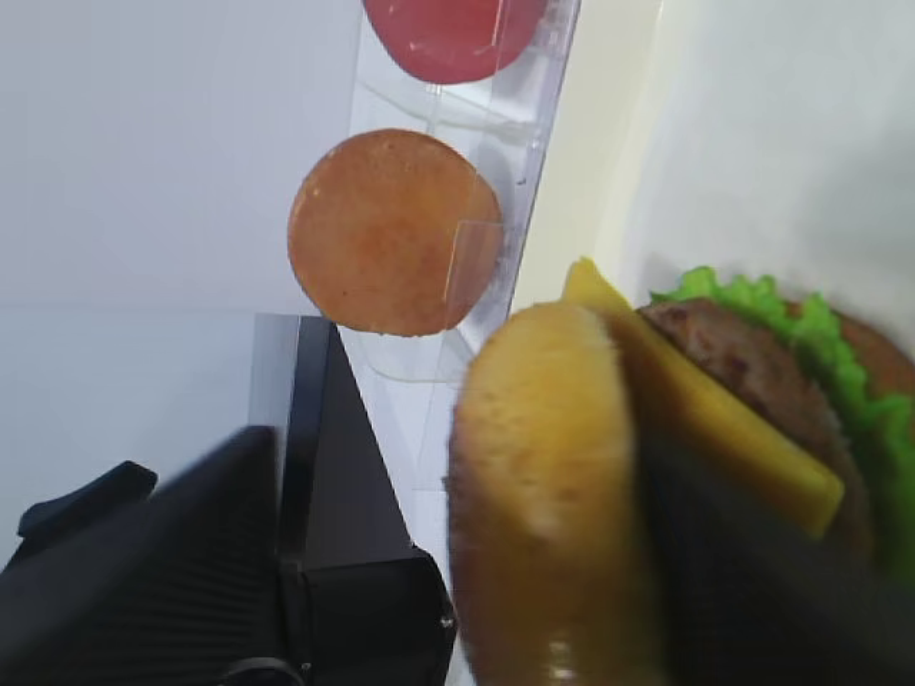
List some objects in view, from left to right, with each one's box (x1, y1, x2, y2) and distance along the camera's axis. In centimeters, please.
clear plastic tray: [350, 0, 579, 382], 33.7 cm
red tomato slice: [363, 0, 548, 84], 28.8 cm
yellow cheese slice: [562, 259, 845, 537], 13.5 cm
brown burger patty: [639, 299, 875, 560], 13.0 cm
green lettuce: [652, 267, 915, 586], 12.1 cm

